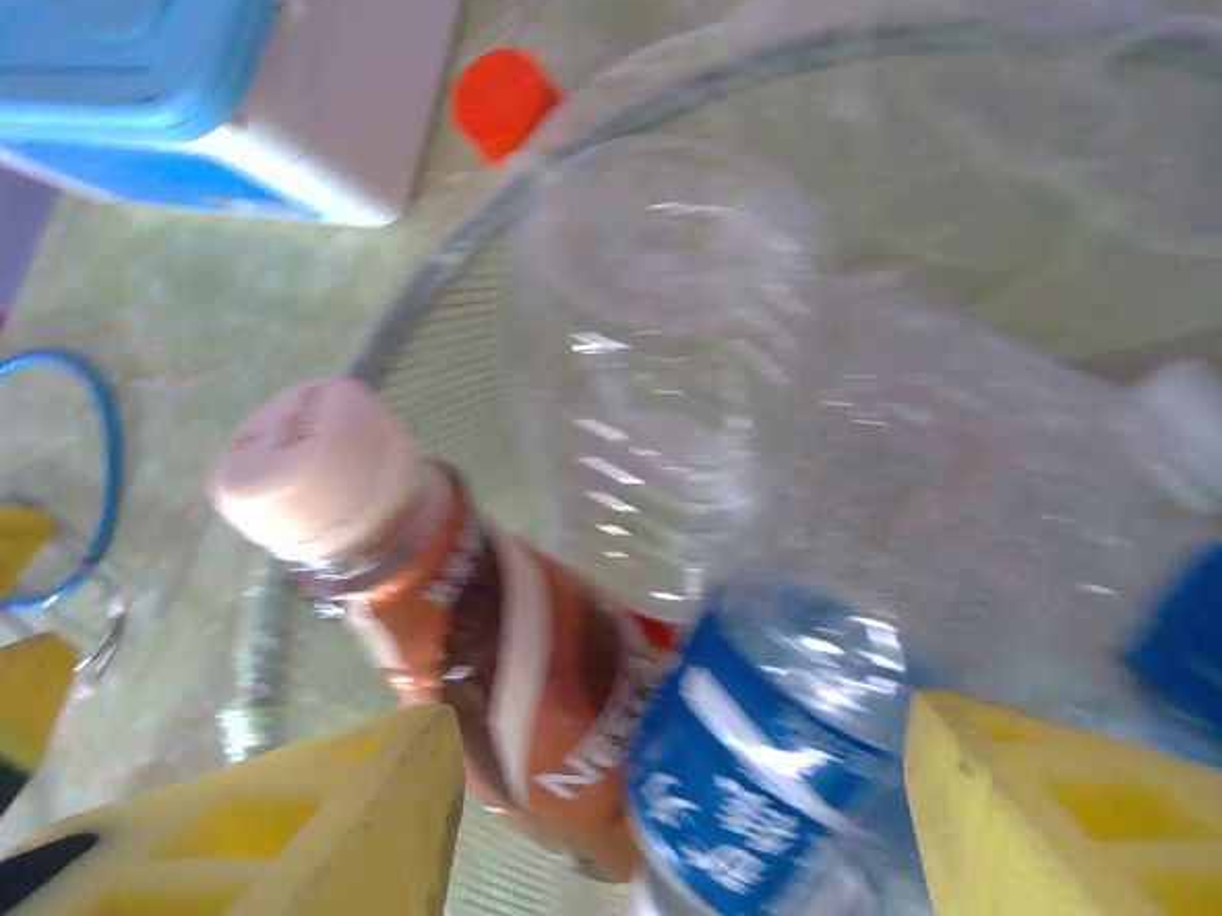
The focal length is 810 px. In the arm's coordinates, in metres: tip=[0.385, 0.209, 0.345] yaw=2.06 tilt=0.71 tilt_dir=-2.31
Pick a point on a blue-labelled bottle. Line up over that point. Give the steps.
Blue-labelled bottle: at (768, 772)
Where the gripper would land: (769, 690)
Error right in the picture ≈ -0.001 m
Error up in the picture ≈ -0.014 m
Picture right, in the arm's axes = (cos(yaw), sin(yaw)) = (cos(2.06), sin(2.06)) = (-0.470, 0.883)
Picture up, in the arm's axes = (-sin(yaw), cos(yaw)) = (-0.883, -0.470)
Move = error right × picture right + error up × picture up = -0.001 × (-0.470, 0.883) + (-0.014) × (-0.883, -0.470) = (0.013, 0.006) m
Target = tip + move = (0.385, 0.209) + (0.013, 0.006) = (0.398, 0.215) m
Distance to move = √(0.013² + 0.006²) = 0.014 m
Already lined up (within 0.02 m)? 0.014 < 0.02, so yes
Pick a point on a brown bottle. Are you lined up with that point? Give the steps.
Brown bottle: at (476, 627)
Where the gripper would land: (769, 690)
Error right in the picture ≈ -0.057 m
Error up in the picture ≈ 0.011 m
Picture right, in the arm's axes = (cos(yaw), sin(yaw)) = (cos(2.06), sin(2.06)) = (-0.470, 0.883)
Picture up, in the arm's axes = (-sin(yaw), cos(yaw)) = (-0.883, -0.470)
Move = error right × picture right + error up × picture up = -0.057 × (-0.470, 0.883) + 0.011 × (-0.883, -0.470) = (0.017, -0.056) m
Target = tip + move = (0.385, 0.209) + (0.017, -0.056) = (0.402, 0.153) m
Distance to move = √(0.017² + (-0.056)²) = 0.059 m
Lined up (within 0.02 m)? 0.059 ≥ 0.02, so no
